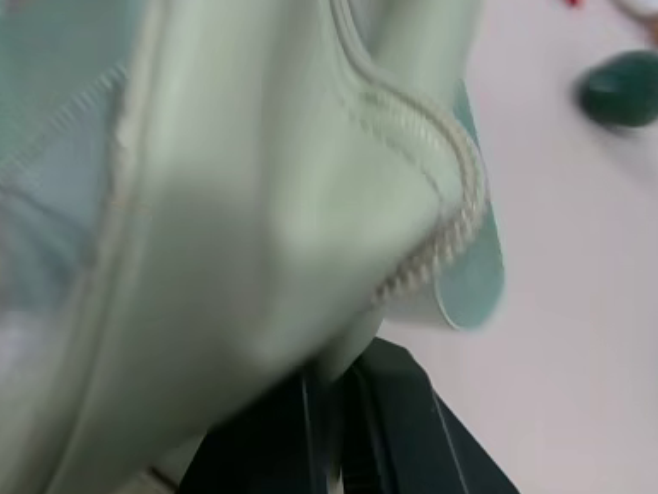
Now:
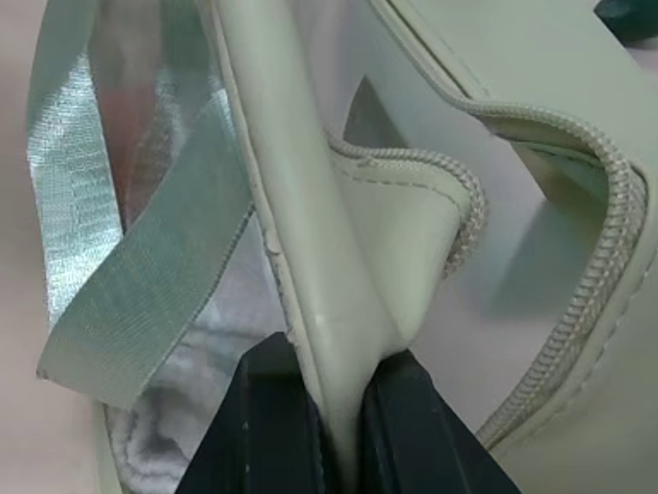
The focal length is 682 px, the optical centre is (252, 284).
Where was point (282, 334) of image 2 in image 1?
moved
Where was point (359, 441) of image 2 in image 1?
on the gripper
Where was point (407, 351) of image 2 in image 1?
on the gripper
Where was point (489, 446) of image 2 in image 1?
on the gripper
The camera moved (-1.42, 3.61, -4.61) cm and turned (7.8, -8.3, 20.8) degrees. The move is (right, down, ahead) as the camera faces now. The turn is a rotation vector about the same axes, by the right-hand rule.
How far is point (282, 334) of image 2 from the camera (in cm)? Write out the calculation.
In image 1: it moved, so can't triangulate
Estimated depth ≈ 8.6 cm
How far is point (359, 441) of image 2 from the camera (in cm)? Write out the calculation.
In image 1: it moves with the camera, so can't triangulate
Estimated depth ≈ 7.3 cm
